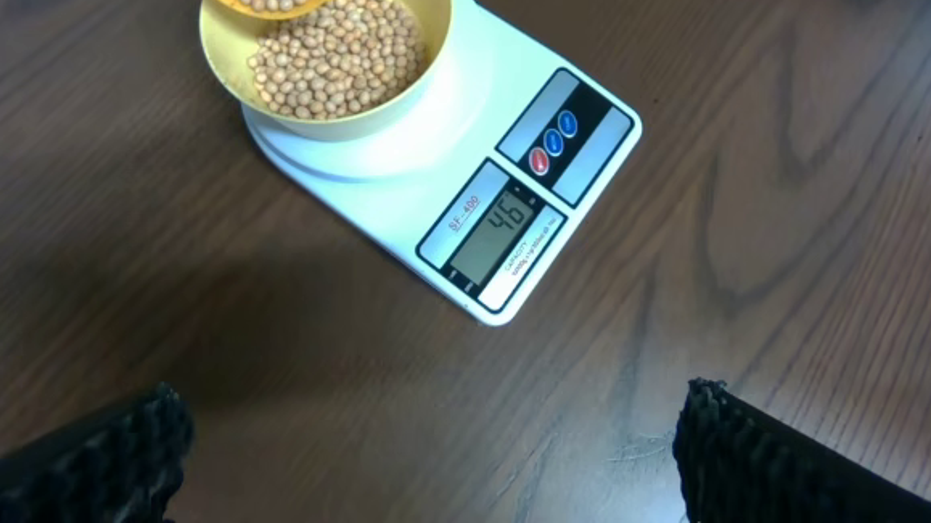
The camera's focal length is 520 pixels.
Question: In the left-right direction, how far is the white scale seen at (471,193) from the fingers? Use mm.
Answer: Relative to the jaws, the side-to-side position of the white scale seen at (471,193) is 19 mm to the right.

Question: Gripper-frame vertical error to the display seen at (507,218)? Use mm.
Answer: The gripper's vertical error to the display seen at (507,218), expressed in its own frame, is 44 mm down.

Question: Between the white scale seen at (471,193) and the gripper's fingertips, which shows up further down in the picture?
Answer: In the picture, the gripper's fingertips appear further down.

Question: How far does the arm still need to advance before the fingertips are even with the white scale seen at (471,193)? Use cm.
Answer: In the pointing direction, the distance still to close between the jaws and the white scale seen at (471,193) is 19.1 cm.

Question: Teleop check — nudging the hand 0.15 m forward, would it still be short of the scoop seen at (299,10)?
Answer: Yes.

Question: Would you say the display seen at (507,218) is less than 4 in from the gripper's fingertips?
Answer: No.

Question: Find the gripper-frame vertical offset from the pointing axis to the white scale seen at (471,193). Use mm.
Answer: The gripper's vertical error to the white scale seen at (471,193), expressed in its own frame, is 33 mm down.

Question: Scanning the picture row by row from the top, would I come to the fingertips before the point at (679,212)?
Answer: No.

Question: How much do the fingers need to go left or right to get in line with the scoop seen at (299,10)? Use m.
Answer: The lateral offset of the scoop seen at (299,10) from the gripper fingertips is 0.063 m to the left.

